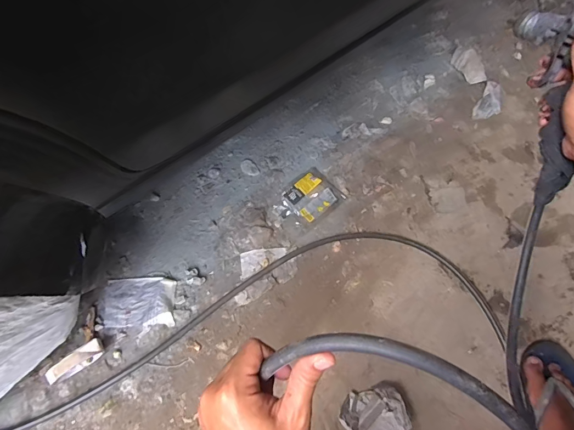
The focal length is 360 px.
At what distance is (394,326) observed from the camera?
0.775m

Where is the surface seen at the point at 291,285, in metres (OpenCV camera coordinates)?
(0.009, 0.157, 0.807)

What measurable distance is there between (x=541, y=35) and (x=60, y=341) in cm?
90.4

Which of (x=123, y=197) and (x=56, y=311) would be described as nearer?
(x=56, y=311)

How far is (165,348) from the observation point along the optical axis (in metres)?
0.753

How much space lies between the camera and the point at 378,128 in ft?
3.220

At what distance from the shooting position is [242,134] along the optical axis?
0.972m

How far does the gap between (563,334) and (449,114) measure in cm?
59.6

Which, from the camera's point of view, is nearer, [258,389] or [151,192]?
[258,389]

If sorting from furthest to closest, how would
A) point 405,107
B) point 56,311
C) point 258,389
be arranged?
point 405,107 > point 56,311 > point 258,389

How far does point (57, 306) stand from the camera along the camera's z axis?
59.5 cm

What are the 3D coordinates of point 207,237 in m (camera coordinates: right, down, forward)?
(-0.188, 0.054, 0.851)

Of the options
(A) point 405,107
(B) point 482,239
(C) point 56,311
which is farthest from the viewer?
(A) point 405,107

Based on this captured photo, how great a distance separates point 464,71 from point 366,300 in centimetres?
75.7

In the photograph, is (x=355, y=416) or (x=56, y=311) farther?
(x=355, y=416)

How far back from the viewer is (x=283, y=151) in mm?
947

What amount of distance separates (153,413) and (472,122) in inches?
41.55

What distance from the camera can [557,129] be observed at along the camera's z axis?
17.55 inches

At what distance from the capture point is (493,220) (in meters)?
0.871

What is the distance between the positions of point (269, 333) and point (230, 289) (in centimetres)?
12.8

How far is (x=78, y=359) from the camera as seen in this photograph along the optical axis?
2.311ft

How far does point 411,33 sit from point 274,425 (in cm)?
120.7

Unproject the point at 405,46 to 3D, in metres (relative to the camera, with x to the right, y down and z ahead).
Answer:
(0.366, -0.521, 1.119)
